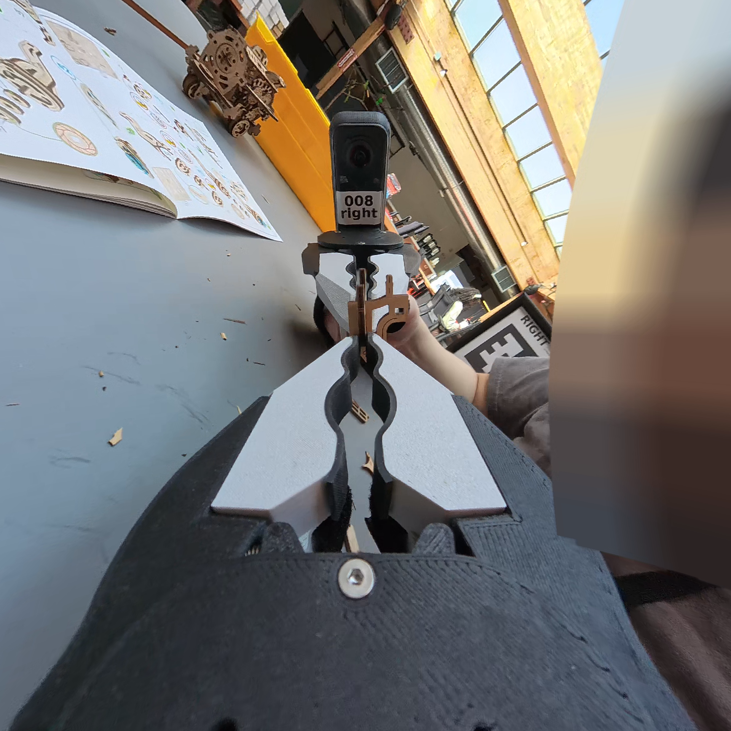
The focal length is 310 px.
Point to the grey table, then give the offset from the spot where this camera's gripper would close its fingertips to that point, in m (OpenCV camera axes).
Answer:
[118,356], offset (-0.094, 0.011, -0.035)

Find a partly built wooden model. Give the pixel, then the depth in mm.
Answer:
(233, 83), 326 mm

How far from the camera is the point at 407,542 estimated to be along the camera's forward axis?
0.19 meters

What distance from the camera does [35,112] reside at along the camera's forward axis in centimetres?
12.5

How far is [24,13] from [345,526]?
0.993 ft

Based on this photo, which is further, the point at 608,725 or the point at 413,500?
the point at 413,500

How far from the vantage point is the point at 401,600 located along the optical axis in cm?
4.7

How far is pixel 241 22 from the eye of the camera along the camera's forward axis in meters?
2.31

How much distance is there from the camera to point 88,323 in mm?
115

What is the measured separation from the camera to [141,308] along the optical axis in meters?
0.14

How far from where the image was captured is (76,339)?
10.8 centimetres

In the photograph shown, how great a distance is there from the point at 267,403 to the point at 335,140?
8.56 inches

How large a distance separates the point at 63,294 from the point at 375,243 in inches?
7.53

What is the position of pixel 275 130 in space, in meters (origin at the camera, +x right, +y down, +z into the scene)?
(-0.135, -0.351, 0.458)

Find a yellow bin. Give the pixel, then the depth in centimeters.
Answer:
(292, 130), 45.5 centimeters

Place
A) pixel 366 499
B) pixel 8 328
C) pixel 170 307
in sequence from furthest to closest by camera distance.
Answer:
pixel 366 499
pixel 170 307
pixel 8 328

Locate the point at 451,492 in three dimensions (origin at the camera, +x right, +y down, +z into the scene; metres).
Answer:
(0.019, 0.028, 0.068)

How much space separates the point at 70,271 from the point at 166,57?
384mm

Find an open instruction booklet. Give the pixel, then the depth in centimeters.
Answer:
(118, 130), 16.9 centimeters

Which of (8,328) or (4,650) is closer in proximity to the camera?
(4,650)

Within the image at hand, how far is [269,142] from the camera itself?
46.7 cm
